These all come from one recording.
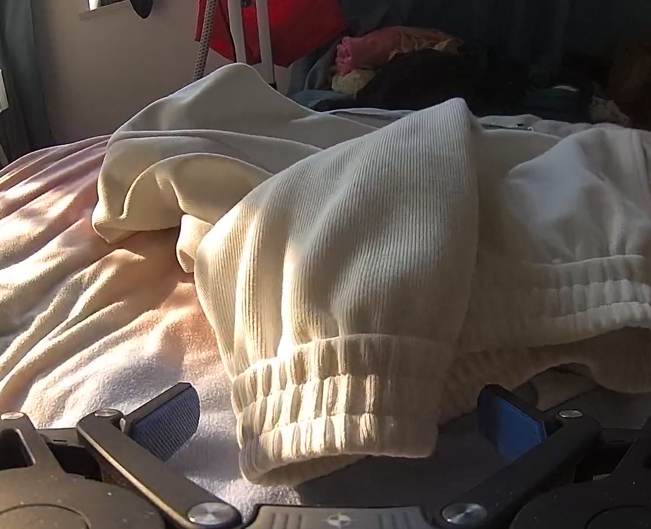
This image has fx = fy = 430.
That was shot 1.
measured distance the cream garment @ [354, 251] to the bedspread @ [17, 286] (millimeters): 255
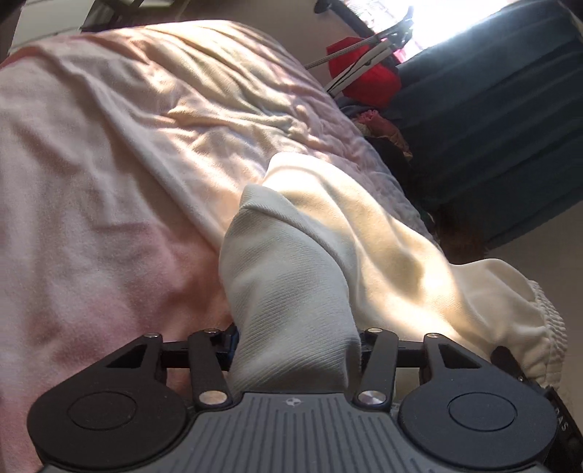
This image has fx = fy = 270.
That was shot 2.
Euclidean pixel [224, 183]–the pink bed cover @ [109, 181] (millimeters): 103
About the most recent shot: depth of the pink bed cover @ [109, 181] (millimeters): 138
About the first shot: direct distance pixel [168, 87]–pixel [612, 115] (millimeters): 1485
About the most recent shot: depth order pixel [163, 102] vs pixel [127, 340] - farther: pixel [163, 102]
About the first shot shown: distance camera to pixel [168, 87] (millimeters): 1402
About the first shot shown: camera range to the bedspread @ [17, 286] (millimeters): 259
